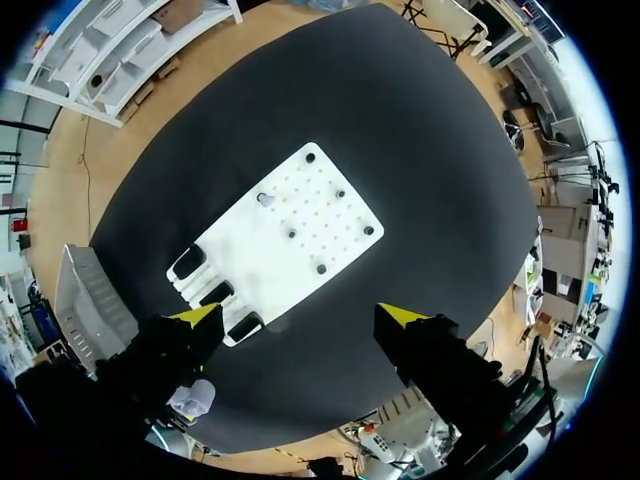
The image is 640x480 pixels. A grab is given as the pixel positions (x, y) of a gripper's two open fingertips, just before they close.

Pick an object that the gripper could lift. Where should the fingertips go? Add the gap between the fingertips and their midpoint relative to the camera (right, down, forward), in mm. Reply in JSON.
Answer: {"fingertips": [[266, 215], [270, 188]], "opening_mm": 35, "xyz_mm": [-48, -39, 261]}

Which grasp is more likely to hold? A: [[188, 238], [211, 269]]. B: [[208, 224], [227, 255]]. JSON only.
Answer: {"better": "A", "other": "misses"}

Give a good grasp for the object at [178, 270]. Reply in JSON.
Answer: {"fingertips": [[183, 245], [204, 274]]}

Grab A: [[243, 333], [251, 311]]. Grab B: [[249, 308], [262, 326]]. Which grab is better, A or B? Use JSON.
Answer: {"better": "B", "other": "too_narrow"}

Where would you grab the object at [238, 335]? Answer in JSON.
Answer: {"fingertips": [[237, 312], [257, 332]]}

